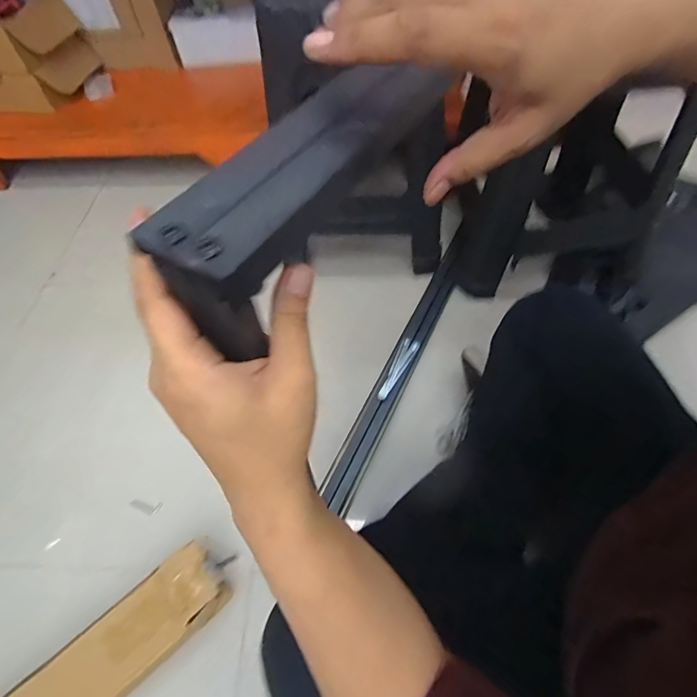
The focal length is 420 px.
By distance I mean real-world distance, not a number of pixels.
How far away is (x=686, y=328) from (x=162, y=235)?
1.02 metres

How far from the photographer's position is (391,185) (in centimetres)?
81.4

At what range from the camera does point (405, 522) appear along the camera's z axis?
553 millimetres

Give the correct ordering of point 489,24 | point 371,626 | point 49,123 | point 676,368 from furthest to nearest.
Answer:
point 49,123, point 676,368, point 371,626, point 489,24

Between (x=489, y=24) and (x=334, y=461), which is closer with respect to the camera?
(x=489, y=24)

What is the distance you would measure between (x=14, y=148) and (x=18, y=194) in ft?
0.43

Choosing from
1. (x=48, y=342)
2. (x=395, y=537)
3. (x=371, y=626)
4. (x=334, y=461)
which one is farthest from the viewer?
(x=48, y=342)

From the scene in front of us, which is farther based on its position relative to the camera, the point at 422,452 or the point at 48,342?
the point at 48,342

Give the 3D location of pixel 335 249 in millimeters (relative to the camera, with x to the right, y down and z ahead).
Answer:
(-30, -234, 996)

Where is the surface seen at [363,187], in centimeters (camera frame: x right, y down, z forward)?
(3.0, -31.7, 83.0)

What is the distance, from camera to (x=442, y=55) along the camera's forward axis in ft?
0.62

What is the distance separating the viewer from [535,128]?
0.23m

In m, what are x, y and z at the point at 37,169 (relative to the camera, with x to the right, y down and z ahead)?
(-0.949, -0.547, 1.290)

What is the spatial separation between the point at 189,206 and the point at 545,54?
0.18 m

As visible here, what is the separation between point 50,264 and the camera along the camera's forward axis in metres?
1.12

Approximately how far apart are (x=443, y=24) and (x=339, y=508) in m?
0.62

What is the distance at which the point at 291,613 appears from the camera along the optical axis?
266 mm

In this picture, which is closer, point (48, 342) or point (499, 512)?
point (499, 512)

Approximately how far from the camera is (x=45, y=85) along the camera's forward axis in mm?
1175

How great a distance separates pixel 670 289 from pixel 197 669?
3.944 ft

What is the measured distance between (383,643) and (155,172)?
4.357 feet

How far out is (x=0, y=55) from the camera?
1102 mm

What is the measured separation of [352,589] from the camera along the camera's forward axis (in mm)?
267
